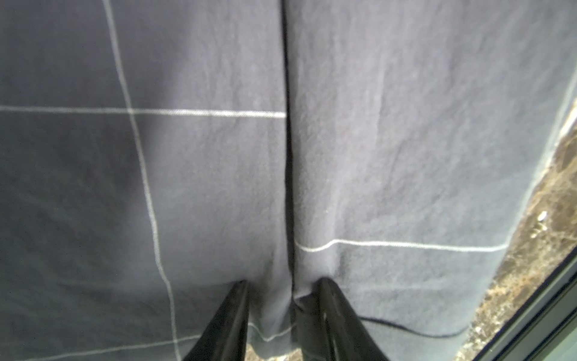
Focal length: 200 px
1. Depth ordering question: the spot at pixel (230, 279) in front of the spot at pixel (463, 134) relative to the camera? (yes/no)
no
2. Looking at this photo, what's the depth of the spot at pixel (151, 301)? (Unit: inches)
3.6
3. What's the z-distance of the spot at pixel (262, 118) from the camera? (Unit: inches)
2.8
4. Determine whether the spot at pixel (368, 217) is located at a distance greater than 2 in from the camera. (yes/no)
yes
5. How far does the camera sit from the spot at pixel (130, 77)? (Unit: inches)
2.5
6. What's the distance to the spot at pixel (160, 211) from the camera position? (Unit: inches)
3.1
